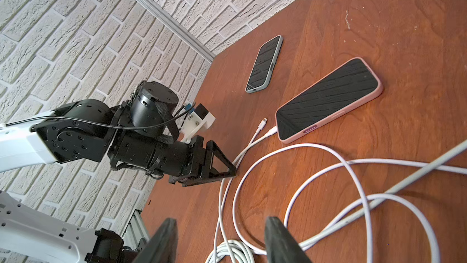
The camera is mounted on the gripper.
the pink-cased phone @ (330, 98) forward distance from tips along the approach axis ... 20.7 centimetres
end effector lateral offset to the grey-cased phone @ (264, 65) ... right by 10.2 centimetres
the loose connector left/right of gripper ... right
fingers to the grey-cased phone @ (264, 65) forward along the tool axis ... 42.9 centimetres
